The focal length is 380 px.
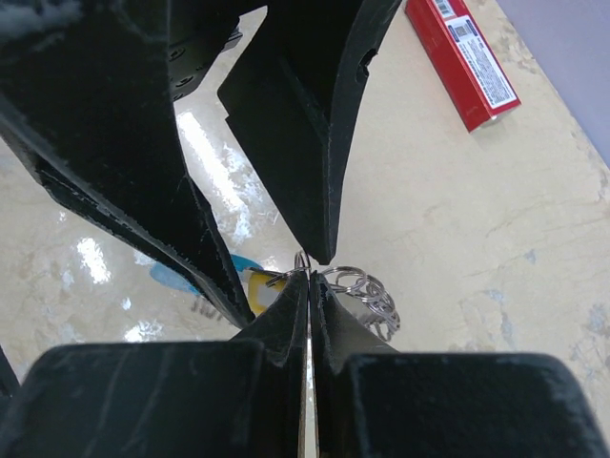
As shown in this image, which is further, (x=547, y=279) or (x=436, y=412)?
(x=547, y=279)

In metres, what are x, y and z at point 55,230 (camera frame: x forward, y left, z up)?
(0.359, 0.248, 0.004)

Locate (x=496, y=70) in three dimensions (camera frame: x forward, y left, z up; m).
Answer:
(0.440, -0.217, 0.195)

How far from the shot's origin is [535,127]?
1.595 ft

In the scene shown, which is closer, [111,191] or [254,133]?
[111,191]

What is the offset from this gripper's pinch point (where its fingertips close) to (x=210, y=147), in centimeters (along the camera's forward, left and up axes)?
(25.3, 10.9, 11.2)

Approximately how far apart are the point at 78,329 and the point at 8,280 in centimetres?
7.9

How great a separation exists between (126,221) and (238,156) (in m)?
0.344

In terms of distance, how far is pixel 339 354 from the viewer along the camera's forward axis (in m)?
0.073

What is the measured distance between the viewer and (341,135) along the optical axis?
11.0 centimetres

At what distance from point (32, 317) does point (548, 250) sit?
561 millimetres

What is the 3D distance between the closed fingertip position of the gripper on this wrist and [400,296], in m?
0.282

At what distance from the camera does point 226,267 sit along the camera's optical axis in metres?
0.107

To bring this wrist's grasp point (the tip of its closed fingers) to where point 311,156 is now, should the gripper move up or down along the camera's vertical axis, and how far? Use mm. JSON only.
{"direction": "up", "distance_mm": 42}

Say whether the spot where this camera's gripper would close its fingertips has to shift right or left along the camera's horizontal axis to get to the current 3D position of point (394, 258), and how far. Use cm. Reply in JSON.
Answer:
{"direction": "right", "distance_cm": 9.2}

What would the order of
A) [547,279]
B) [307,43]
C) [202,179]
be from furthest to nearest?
1. [547,279]
2. [202,179]
3. [307,43]

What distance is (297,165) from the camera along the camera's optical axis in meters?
0.121

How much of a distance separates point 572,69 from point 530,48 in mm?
63

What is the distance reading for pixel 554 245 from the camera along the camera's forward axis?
1.501 feet

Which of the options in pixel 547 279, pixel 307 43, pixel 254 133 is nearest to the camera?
pixel 307 43

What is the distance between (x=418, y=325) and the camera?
0.407 meters

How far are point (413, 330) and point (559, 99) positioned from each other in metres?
0.379

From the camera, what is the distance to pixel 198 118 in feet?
1.331

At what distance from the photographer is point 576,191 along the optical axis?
0.479 m

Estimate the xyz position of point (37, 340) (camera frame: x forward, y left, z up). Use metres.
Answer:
(0.339, 0.251, -0.096)

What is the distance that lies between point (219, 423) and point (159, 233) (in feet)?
0.193

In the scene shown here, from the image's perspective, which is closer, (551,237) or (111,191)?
(111,191)
